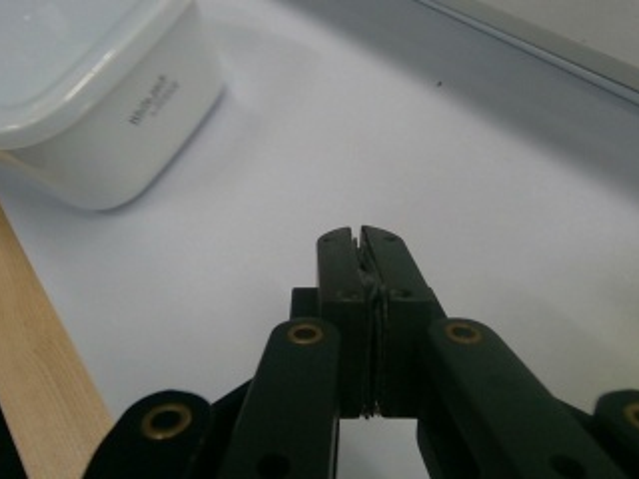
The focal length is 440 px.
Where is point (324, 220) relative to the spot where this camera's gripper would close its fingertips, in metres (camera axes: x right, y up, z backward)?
(-0.006, 0.015, -0.074)

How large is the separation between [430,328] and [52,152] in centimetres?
15.9

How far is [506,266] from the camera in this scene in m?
0.16

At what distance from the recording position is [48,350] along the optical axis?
0.607ft

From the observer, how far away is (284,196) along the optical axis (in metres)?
0.20

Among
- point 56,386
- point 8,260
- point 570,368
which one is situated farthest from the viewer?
point 8,260

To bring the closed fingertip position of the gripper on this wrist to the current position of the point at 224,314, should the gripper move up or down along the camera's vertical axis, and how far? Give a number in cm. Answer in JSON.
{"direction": "down", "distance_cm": 2.4}

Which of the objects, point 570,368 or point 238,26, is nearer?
point 570,368

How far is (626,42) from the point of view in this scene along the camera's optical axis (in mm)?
182

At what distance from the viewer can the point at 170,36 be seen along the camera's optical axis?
0.18 metres

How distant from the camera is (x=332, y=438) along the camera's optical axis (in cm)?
5.3

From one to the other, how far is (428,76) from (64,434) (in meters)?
0.22

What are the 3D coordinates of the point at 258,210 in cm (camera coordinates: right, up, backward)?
(-2.7, 1.3, -19.4)

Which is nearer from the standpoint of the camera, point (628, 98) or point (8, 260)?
point (628, 98)

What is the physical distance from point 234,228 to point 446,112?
0.11m

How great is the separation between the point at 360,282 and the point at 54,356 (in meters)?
0.16

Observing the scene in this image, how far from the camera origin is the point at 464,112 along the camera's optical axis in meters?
0.20

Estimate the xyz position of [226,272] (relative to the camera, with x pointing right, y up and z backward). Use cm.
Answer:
(-3.9, -1.4, -18.3)

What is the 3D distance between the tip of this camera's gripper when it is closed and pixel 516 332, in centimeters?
7.6

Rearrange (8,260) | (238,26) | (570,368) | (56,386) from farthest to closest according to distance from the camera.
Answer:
(238,26)
(8,260)
(56,386)
(570,368)

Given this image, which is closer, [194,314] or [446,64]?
[194,314]

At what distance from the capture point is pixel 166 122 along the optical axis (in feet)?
0.66

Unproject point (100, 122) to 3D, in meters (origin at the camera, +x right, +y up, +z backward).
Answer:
(-0.086, 0.046, -0.170)

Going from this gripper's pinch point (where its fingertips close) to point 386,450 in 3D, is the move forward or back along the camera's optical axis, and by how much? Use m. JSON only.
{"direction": "forward", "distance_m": 0.030}

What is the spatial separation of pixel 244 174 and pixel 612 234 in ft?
0.51

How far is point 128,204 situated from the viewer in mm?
209

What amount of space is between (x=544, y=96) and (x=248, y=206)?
0.469 feet
